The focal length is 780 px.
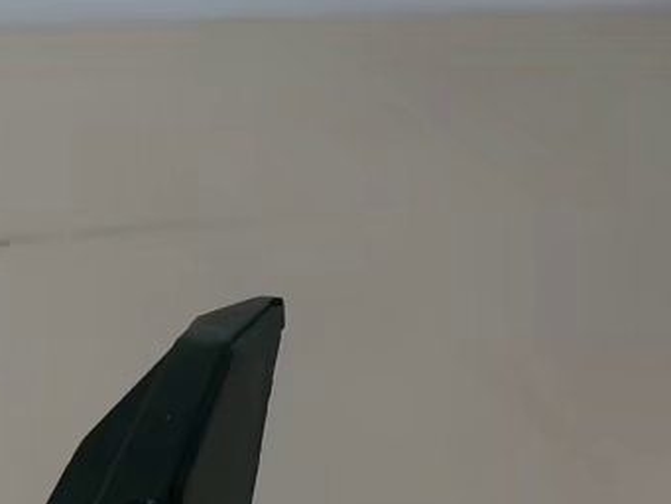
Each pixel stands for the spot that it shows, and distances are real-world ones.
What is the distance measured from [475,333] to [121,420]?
0.967 ft

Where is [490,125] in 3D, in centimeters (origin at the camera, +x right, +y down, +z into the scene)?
(12.7, -10.4, 63.4)

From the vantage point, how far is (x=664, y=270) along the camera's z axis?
41.4 centimetres

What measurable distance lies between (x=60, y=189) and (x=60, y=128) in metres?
0.130

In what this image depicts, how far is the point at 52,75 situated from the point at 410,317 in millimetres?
540

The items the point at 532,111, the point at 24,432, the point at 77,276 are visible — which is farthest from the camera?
the point at 532,111

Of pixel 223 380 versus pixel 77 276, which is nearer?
pixel 223 380

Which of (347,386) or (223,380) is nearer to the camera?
(223,380)

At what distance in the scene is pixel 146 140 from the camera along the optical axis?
630 mm

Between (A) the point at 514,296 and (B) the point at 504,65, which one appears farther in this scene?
(B) the point at 504,65

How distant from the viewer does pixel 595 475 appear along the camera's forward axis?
280 millimetres

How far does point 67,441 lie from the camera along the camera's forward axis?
321mm

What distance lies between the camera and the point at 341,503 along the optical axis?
0.915 feet

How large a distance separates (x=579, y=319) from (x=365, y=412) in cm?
12.5

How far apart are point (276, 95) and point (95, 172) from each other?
0.204 meters

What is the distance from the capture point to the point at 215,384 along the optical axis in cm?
9.6

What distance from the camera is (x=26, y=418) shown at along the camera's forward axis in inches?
13.22

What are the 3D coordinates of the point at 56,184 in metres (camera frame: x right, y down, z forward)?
(-0.185, -0.044, 0.560)

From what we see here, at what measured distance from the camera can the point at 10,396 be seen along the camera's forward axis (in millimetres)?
351

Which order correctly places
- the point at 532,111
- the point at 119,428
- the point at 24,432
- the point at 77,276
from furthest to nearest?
the point at 532,111
the point at 77,276
the point at 24,432
the point at 119,428

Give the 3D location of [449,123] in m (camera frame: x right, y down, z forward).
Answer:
(0.094, -0.106, 0.643)

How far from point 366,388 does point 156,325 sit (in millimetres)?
117

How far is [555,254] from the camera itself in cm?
43.7
